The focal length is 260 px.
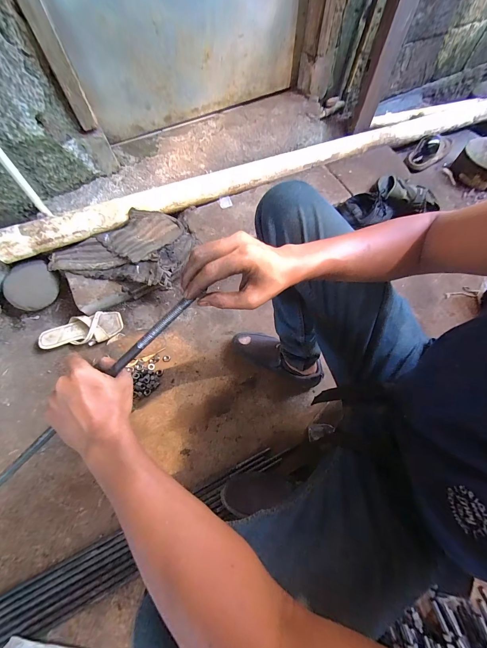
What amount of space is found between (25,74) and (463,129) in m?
1.67

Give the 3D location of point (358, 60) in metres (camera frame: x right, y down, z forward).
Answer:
(0.451, -1.033, 1.029)

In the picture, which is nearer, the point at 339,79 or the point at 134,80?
the point at 134,80

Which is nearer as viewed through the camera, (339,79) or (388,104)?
(339,79)

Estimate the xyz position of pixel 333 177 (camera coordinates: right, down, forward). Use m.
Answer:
(0.340, -0.554, 0.994)

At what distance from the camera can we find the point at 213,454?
68.3 centimetres

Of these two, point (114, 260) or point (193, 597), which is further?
point (114, 260)

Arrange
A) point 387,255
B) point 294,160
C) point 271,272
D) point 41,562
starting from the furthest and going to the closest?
1. point 294,160
2. point 41,562
3. point 387,255
4. point 271,272

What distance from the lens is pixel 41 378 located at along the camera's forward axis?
29.93 inches

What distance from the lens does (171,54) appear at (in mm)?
820

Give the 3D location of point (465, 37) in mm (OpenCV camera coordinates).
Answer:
(1027, -1325, 1214)

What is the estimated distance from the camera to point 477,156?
1.07 meters

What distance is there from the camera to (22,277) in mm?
823

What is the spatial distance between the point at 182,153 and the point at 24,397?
94.2cm

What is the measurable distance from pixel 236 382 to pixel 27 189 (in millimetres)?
821

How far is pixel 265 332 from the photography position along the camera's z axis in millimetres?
826

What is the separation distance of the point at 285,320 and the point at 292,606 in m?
0.46

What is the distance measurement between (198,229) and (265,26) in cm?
75.1

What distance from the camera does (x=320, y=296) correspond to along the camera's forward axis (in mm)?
446

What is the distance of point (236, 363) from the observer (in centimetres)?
78.5

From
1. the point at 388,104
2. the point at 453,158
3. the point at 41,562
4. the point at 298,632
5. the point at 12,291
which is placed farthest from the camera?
the point at 388,104

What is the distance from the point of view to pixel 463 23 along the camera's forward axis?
115.6 centimetres

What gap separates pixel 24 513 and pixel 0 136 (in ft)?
3.14
